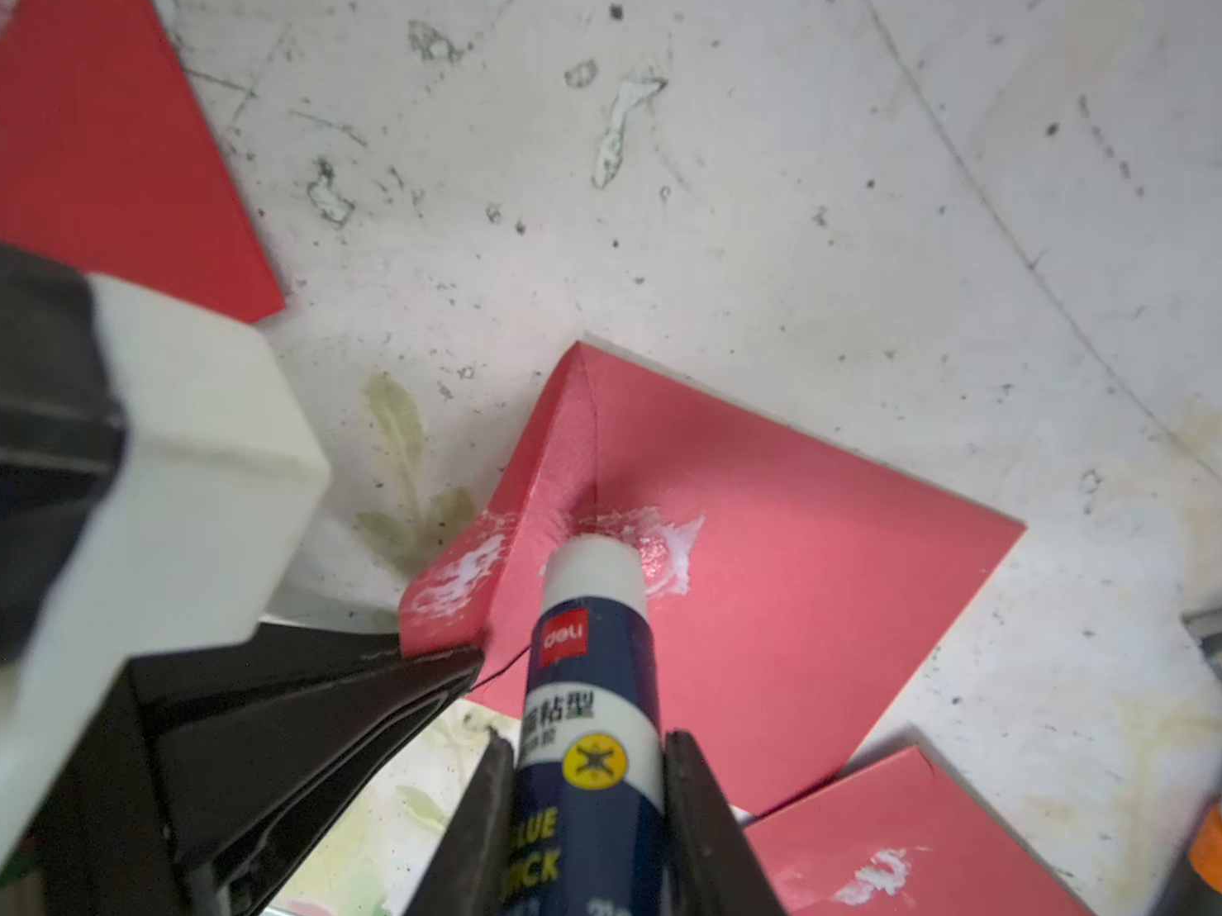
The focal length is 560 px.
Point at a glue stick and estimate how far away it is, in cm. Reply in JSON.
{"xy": [590, 652], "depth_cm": 9.7}
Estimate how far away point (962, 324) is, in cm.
11.6
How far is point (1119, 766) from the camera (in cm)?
14.7
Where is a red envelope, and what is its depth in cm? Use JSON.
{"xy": [784, 567], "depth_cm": 14.1}
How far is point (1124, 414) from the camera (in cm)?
11.7
